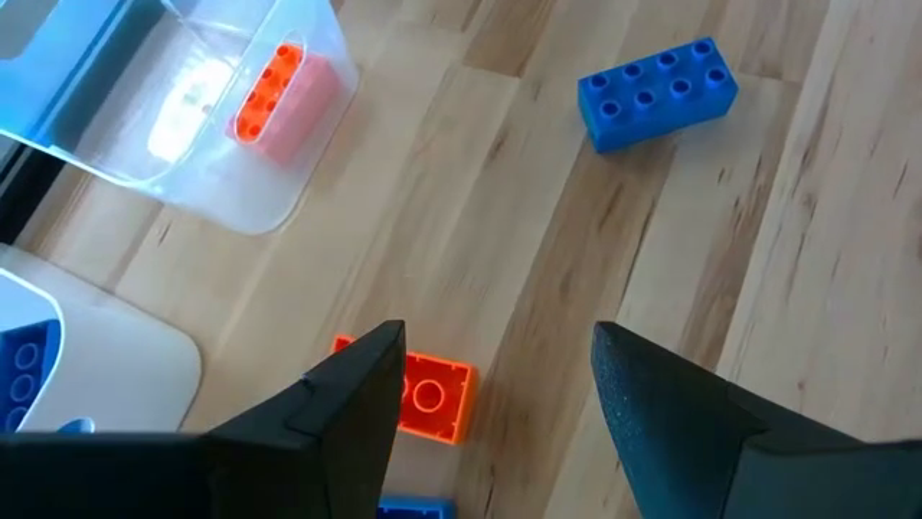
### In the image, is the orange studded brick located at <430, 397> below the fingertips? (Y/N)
Y

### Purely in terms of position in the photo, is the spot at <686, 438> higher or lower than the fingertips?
lower

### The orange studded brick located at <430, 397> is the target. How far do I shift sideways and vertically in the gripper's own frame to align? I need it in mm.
left by 25 mm, down by 63 mm

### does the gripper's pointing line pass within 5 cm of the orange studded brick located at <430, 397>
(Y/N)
N

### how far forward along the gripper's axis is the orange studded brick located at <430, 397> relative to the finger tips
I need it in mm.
68 mm

